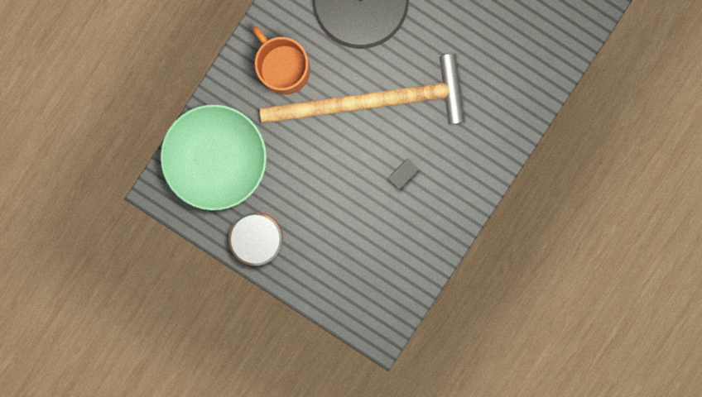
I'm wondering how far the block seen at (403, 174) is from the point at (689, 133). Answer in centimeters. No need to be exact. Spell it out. one hundred eighteen centimetres
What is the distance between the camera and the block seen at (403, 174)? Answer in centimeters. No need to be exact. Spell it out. one hundred seventy-three centimetres
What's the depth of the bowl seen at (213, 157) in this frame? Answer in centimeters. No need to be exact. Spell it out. one hundred seventy-seven centimetres
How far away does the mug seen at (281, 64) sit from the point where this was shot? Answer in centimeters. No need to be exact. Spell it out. one hundred seventy-six centimetres
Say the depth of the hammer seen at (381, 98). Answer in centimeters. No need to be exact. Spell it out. one hundred seventy-four centimetres
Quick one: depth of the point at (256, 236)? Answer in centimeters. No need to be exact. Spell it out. one hundred seventy-four centimetres
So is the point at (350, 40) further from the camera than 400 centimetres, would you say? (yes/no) no
